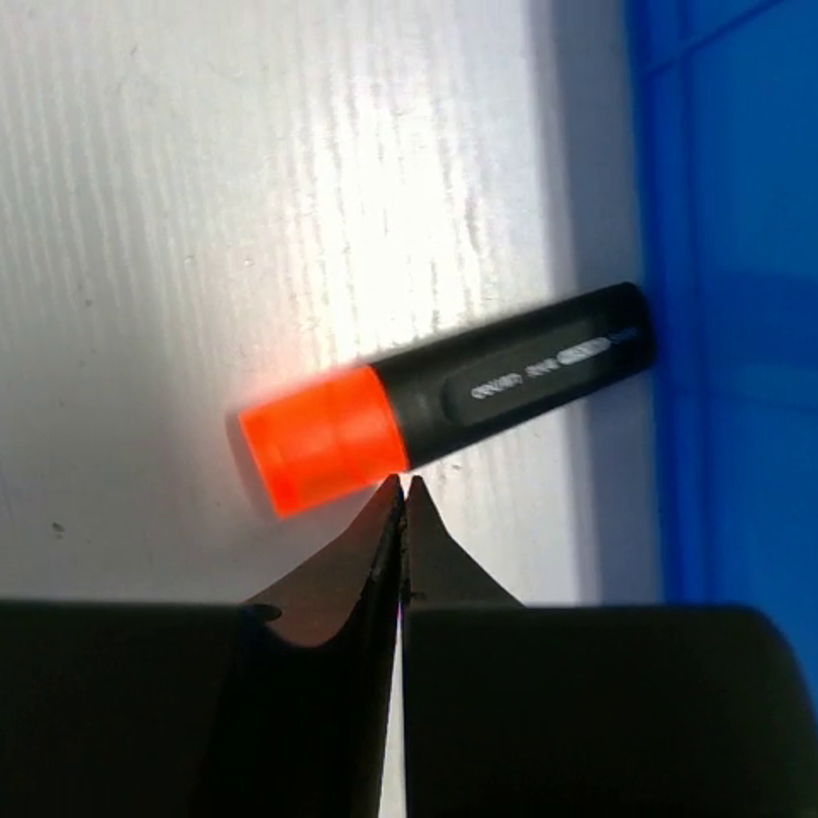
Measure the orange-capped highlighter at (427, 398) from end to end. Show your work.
Actual size ~ 10.3 cm
Edge pixels: (260, 468), (646, 308)
Apparent size = sqrt((646 - 260)**2 + (468 - 308)**2) = 418 px
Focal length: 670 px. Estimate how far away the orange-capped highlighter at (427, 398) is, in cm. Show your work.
Depth = focal length * actual size / apparent size = 670 * 10.3 / 418 = 16.5 cm
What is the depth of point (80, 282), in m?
0.145
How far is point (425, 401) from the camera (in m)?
0.154
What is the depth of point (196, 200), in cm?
14.9
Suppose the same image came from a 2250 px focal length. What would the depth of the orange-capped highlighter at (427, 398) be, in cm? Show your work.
Depth = focal length * actual size / apparent size = 2250 * 10.3 / 418 = 55.4 cm
